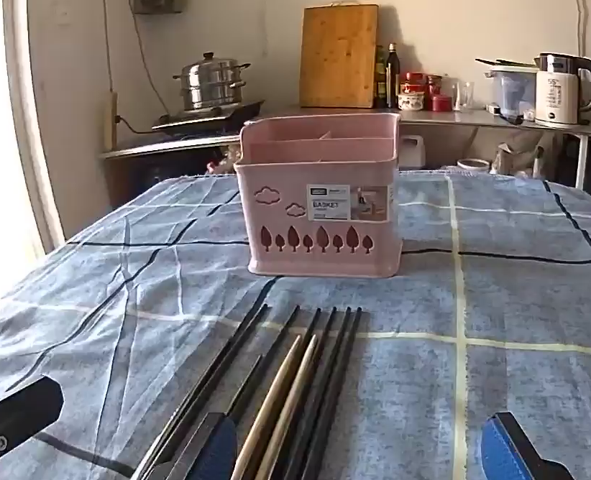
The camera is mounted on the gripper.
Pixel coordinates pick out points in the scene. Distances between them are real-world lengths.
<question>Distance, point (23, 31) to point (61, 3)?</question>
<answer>0.20 m.</answer>
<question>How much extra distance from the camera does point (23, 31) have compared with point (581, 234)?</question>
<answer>0.78 m.</answer>
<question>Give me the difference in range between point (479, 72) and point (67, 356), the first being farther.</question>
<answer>1.24 m.</answer>
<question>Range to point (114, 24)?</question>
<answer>1.59 m.</answer>
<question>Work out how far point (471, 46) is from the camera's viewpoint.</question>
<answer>1.55 m.</answer>
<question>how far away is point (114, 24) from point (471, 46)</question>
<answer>1.44 m.</answer>
